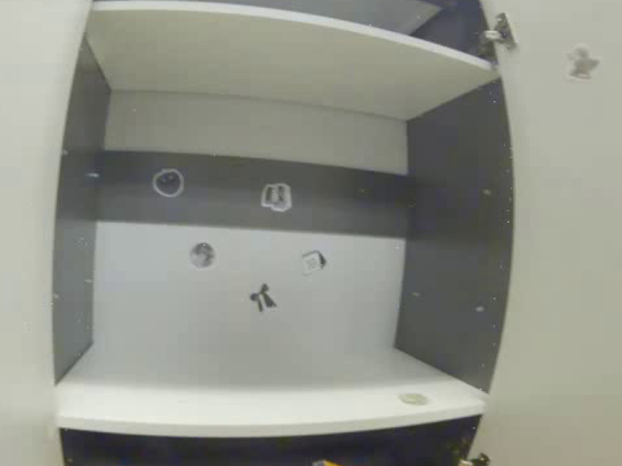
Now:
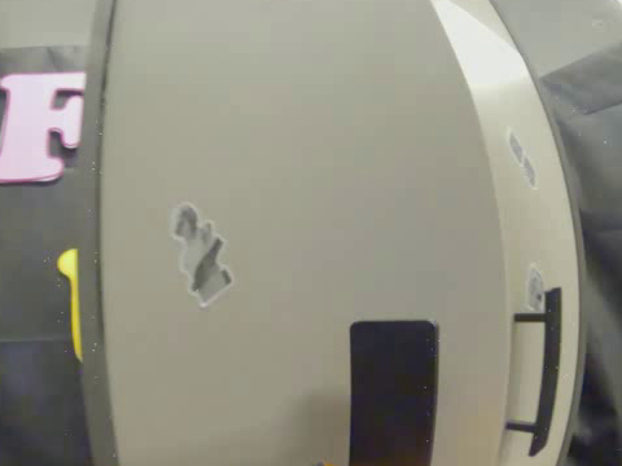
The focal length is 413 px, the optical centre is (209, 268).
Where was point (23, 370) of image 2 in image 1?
hidden
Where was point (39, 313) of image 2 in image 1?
hidden
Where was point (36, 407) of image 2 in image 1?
hidden
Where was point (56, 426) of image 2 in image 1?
hidden
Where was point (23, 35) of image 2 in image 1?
out of view
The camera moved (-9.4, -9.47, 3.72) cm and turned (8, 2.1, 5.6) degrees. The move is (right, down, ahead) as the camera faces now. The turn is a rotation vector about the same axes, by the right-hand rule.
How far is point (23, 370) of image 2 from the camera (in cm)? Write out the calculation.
Same point in image 1: hidden, so can't triangulate
Depth by eye ≈ 77.8 cm
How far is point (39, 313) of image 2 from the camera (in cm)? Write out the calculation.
Same point in image 1: hidden, so can't triangulate
Depth by eye ≈ 82.1 cm
